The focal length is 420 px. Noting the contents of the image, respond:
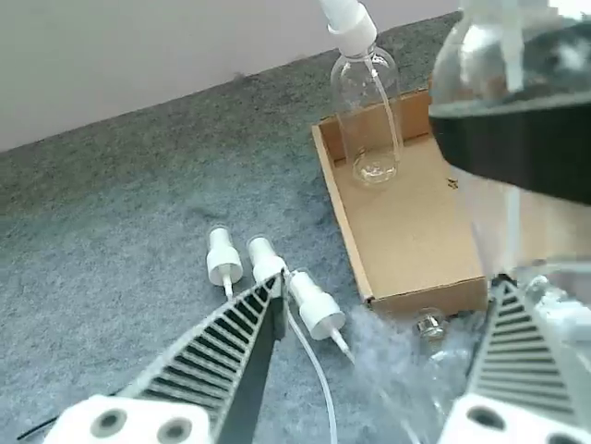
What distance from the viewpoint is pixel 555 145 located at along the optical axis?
0.071m

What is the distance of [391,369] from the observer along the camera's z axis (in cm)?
21.5

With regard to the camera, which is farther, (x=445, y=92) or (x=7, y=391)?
(x=7, y=391)

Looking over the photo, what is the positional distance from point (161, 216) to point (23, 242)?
0.129 metres

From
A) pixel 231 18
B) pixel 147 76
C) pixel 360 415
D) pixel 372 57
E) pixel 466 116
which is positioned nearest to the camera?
pixel 466 116

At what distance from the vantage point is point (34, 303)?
0.314 meters

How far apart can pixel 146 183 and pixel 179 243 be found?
87mm

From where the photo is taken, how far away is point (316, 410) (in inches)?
8.53

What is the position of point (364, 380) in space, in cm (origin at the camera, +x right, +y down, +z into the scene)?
(3.7, 8.4, 22.0)

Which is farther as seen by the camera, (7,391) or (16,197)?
(16,197)

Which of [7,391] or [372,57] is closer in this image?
[372,57]

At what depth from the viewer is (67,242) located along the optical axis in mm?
347

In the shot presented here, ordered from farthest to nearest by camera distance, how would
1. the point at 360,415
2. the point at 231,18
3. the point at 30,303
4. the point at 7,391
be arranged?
1. the point at 231,18
2. the point at 30,303
3. the point at 7,391
4. the point at 360,415

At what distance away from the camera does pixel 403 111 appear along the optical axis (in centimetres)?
30.3

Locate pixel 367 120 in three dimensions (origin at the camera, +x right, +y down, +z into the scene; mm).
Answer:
(46, -64, 264)

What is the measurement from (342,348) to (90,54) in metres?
0.369

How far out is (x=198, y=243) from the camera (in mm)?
310

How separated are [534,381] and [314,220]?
22.3 centimetres

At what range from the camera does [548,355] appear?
0.084m

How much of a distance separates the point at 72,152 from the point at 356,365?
36.6cm

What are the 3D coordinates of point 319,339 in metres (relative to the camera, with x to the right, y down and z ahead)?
(0.014, 0.065, 0.233)

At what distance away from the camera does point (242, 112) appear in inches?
15.87

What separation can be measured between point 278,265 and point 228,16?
0.875ft
